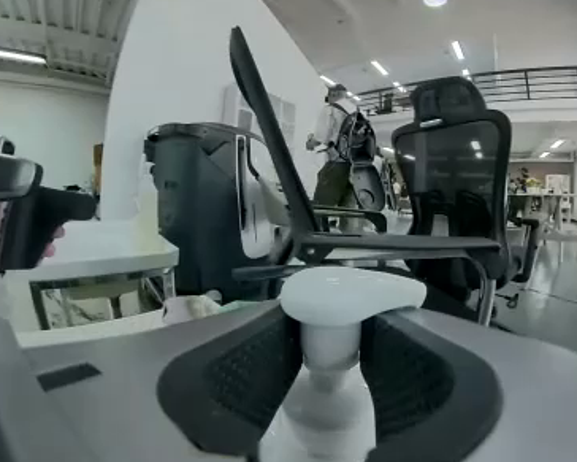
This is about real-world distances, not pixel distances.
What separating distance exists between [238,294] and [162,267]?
0.749 metres

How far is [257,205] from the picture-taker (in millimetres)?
1503

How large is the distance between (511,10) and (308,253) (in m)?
6.436

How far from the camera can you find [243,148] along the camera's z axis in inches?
54.11

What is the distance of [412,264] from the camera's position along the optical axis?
34.90 inches

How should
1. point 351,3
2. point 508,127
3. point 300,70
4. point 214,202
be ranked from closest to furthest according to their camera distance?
point 508,127, point 214,202, point 300,70, point 351,3

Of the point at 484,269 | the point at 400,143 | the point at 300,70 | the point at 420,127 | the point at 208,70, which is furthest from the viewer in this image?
the point at 300,70

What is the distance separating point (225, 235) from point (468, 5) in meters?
6.395

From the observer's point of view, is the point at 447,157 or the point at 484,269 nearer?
the point at 484,269

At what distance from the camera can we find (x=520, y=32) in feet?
7.854

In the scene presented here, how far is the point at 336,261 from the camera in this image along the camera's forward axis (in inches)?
12.53

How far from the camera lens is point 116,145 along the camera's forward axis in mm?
1354

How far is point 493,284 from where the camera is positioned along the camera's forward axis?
337 mm

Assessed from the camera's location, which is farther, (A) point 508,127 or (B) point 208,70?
(B) point 208,70

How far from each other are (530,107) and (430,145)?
17.045ft

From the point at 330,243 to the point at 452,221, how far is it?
72.2 cm

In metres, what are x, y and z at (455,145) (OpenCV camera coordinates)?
(0.567, -0.280, 0.656)

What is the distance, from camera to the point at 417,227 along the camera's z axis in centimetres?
94.5

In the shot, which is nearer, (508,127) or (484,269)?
(484,269)

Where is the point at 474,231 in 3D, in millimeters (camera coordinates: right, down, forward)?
(669, 25, 717)

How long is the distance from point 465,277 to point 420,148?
1.678 ft

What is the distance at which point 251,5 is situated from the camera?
236.4cm

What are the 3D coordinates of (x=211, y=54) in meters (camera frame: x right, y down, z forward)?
(-0.890, -1.792, 2.112)
